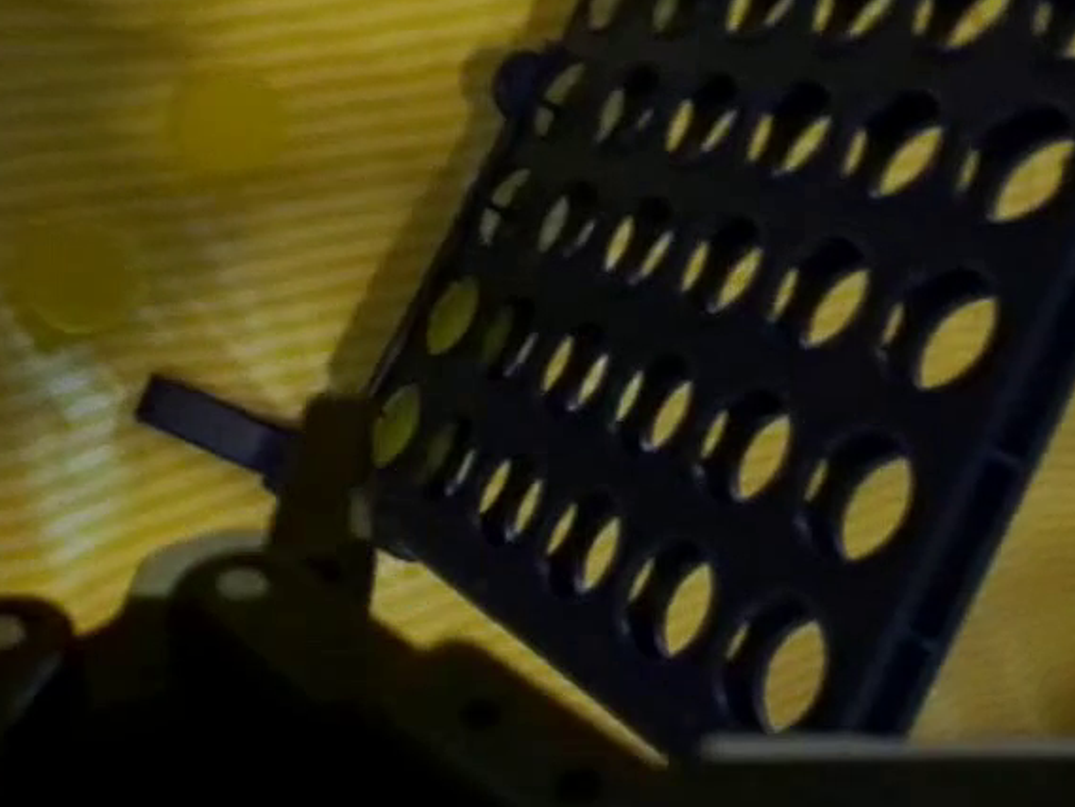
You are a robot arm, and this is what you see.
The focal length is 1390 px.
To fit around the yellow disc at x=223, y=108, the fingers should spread 3 centimeters.
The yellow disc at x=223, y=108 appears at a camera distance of 41 centimeters.
